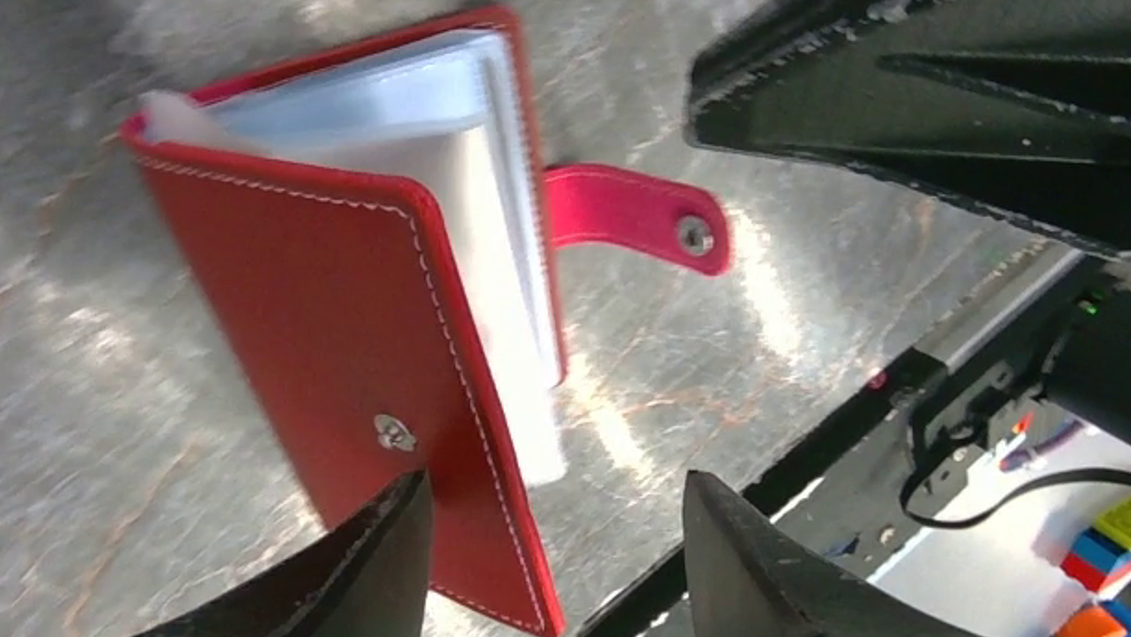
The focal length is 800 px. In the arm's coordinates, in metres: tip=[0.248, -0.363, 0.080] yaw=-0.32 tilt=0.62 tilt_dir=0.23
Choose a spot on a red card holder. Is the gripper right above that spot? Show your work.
Red card holder: at (311, 243)
Where the gripper would land: (409, 327)
Offset right in the image ≈ -0.032 m
Offset up in the image ≈ 0.047 m
Image right, in the arm's axes = (cos(yaw), sin(yaw)) = (cos(-0.32), sin(-0.32)) = (0.949, -0.315)
Image up, in the arm's axes = (-sin(yaw), cos(yaw)) = (0.315, 0.949)
Move = offset right × image right + offset up × image up = -0.032 × (0.949, -0.315) + 0.047 × (0.315, 0.949) = (-0.016, 0.055) m
Goal = tip + move = (0.248, -0.363) + (-0.016, 0.055) = (0.232, -0.308) m
Length of the move = √((-0.016)² + 0.055²) = 0.057 m
Lined up (within 0.02 m)? 0.057 ≥ 0.02, so no
